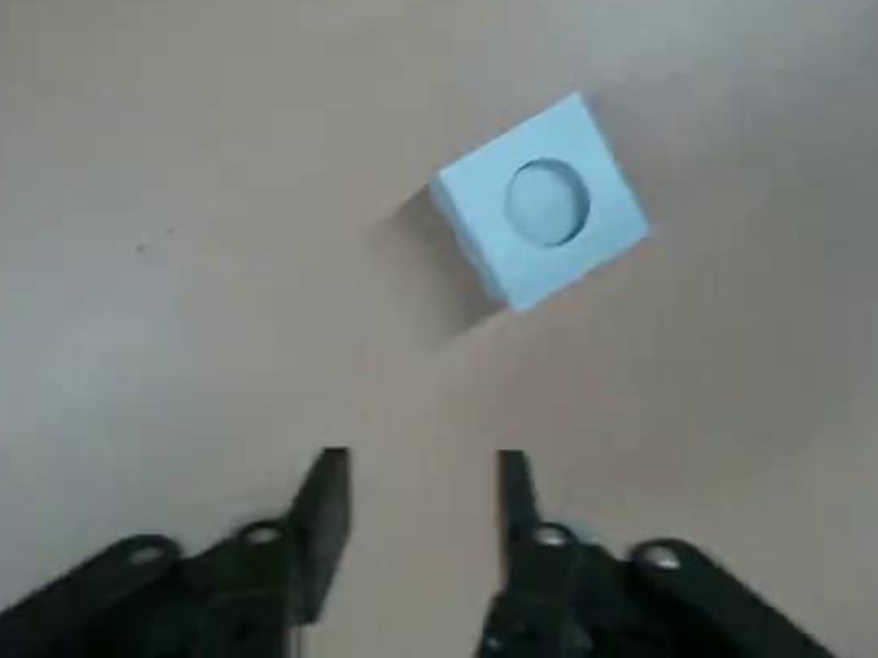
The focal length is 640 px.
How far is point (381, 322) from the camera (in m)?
0.425
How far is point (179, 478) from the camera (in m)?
0.419
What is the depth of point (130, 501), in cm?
41.7
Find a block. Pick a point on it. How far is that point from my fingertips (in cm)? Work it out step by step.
Where the fingertips would meet: pixel (425, 481), depth ≈ 15.6 cm
Block: pixel (539, 204), depth ≈ 36.3 cm
Forward = object depth − fingertip depth = 36.3 − 15.6 = 20.7 cm
Right of the fingertips ≈ 5.4 cm
Down from the fingertips ≈ -9.1 cm
Straight-line distance = √(forward² + right² + down²) = √(20.7² + 5.4² + (-9.1)²) = 23.2 cm
